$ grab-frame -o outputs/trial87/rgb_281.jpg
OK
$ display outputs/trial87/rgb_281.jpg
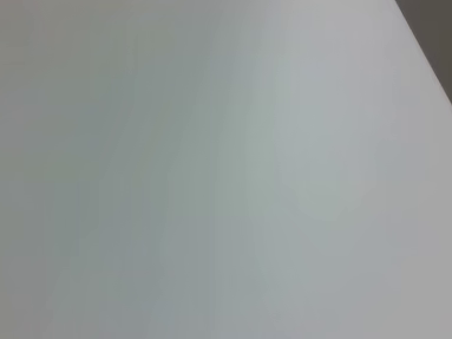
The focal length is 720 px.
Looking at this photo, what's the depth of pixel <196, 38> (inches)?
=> Around 19.3 inches.
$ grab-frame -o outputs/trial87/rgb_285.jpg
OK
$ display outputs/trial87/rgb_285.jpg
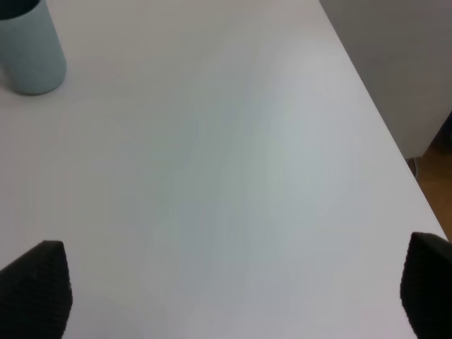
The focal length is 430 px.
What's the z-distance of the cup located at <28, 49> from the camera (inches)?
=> Around 16.4 inches.
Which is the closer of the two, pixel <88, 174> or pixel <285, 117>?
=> Pixel <88, 174>.
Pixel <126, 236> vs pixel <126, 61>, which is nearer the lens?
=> Pixel <126, 236>.
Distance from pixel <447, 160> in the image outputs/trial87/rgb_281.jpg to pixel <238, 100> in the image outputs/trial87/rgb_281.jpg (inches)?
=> Around 5.2 inches.
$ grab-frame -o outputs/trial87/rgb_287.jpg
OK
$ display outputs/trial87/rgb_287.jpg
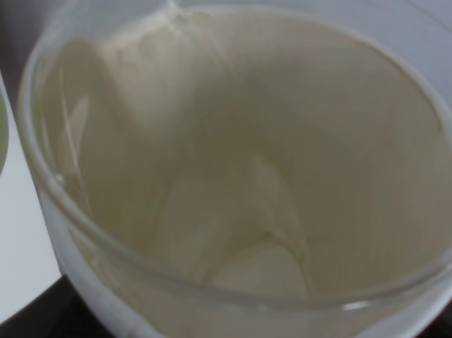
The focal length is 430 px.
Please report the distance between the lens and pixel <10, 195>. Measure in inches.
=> Around 8.8 inches.
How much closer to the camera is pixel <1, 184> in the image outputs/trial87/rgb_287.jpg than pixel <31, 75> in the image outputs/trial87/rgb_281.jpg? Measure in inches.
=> 9.0 inches.
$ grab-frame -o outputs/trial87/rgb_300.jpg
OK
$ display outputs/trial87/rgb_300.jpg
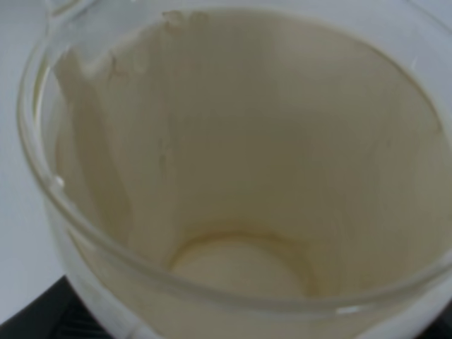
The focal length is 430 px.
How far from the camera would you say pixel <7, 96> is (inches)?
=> Around 10.1 inches.
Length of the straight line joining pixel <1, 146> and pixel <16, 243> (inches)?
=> Around 2.3 inches.
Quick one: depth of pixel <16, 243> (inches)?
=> Around 10.1 inches.
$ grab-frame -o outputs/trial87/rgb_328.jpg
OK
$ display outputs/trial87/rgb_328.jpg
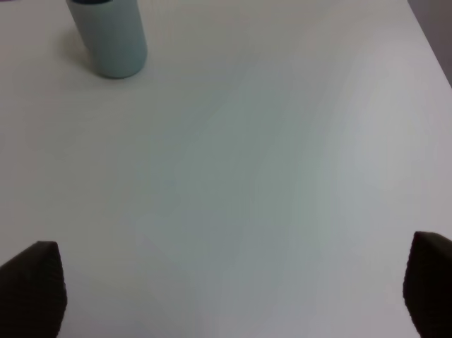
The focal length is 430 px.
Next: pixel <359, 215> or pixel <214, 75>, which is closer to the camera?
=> Pixel <359, 215>.
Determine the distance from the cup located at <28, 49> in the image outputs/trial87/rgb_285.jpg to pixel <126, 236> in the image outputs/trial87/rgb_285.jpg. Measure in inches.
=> Around 8.1 inches.
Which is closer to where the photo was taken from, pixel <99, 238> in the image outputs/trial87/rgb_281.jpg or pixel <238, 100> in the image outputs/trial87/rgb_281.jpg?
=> Pixel <99, 238> in the image outputs/trial87/rgb_281.jpg.
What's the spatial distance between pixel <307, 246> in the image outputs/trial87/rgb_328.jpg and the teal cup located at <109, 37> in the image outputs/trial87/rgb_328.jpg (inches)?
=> Around 10.9 inches.
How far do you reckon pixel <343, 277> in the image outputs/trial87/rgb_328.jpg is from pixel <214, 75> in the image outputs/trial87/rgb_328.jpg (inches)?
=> Around 10.6 inches.
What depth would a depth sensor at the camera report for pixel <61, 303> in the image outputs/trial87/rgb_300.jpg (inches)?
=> Around 3.4 inches.
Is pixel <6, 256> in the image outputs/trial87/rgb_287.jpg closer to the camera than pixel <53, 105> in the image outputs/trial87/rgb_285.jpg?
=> Yep.
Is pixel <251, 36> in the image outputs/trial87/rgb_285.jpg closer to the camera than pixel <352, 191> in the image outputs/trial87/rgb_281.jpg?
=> Nope.
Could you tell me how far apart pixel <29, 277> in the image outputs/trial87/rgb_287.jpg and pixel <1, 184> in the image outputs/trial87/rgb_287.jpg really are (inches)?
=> Around 2.1 inches.
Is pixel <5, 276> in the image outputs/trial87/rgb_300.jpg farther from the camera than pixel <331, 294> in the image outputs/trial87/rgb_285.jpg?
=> Nope.
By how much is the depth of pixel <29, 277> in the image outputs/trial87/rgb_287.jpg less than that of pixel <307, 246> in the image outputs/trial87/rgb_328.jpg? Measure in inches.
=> 5.3 inches.
